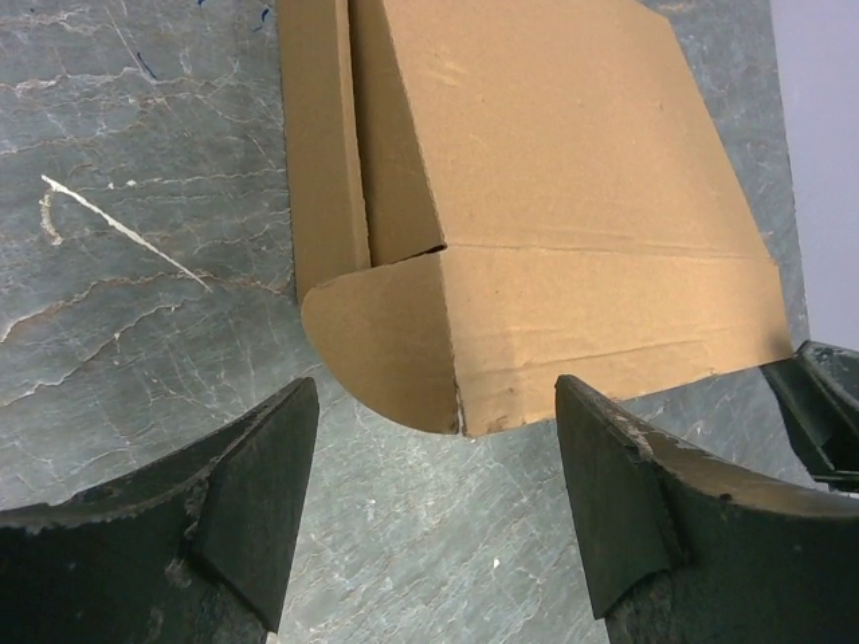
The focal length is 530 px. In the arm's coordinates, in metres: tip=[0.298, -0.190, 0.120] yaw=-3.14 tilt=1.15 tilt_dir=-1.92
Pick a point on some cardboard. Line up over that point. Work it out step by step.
Cardboard: pixel (550, 218)
Spot straight below the gripper: (364, 391)
Gap right in the picture: about 0.061 m
Gap up in the picture: about 0.066 m
Picture right, in the arm's axes = (cos(yaw), sin(yaw)) = (cos(-3.14), sin(-3.14)) = (-1.000, -0.002)
Picture up, in the arm's axes = (-sin(yaw), cos(yaw)) = (0.002, -1.000)
Move = gap right * picture right + gap up * picture up = 0.061 * (-1.000, -0.002) + 0.066 * (0.002, -1.000) = (-0.061, -0.066) m
Goal = tip + move = (0.298, -0.190) + (-0.061, -0.066) = (0.237, -0.256) m
Length of the move = sqrt((-0.061)^2 + (-0.066)^2) = 0.090 m
Lined up already (within 0.02 m)? 0.090 >= 0.02, so no
